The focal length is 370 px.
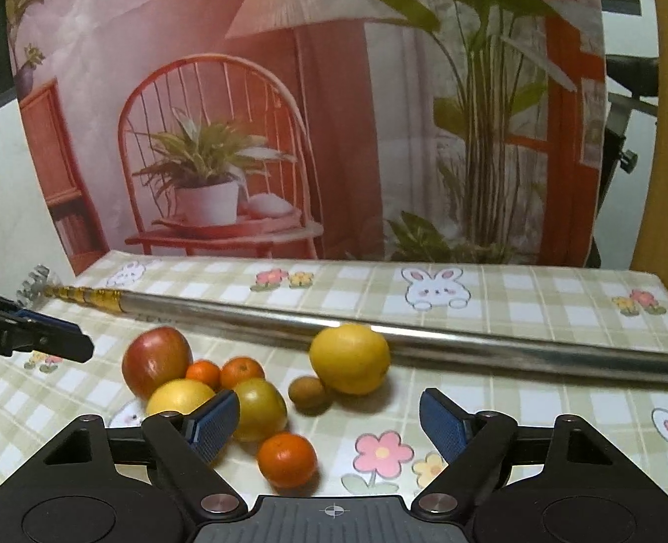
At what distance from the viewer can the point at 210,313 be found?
365 mm

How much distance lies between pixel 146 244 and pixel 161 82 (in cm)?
36.6

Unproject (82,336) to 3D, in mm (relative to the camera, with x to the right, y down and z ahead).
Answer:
(-156, 37, 189)

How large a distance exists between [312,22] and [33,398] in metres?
0.630

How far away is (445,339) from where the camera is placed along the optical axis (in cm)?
28.4

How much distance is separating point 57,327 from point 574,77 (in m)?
0.682

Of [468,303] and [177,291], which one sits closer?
[468,303]

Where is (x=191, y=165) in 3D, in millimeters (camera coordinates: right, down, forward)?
(-265, -203, 643)

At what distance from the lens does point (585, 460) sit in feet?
0.205

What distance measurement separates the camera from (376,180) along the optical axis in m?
0.603

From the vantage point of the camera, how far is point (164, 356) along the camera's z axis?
276 mm

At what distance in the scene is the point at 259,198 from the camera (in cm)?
66.0

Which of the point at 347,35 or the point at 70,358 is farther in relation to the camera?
the point at 347,35

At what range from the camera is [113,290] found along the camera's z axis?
0.427 metres

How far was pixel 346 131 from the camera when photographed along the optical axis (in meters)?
0.568

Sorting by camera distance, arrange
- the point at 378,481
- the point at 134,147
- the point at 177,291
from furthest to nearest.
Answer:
the point at 134,147
the point at 177,291
the point at 378,481

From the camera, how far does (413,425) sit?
0.812ft

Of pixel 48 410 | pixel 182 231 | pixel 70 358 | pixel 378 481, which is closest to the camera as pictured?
pixel 70 358

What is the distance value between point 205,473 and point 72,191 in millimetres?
909

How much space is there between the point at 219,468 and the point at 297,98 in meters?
0.527

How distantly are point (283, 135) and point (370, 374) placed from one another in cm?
46.2

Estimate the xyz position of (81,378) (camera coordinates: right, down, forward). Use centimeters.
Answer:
(-27.8, 11.0, 32.5)

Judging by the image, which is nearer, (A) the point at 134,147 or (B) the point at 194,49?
(B) the point at 194,49
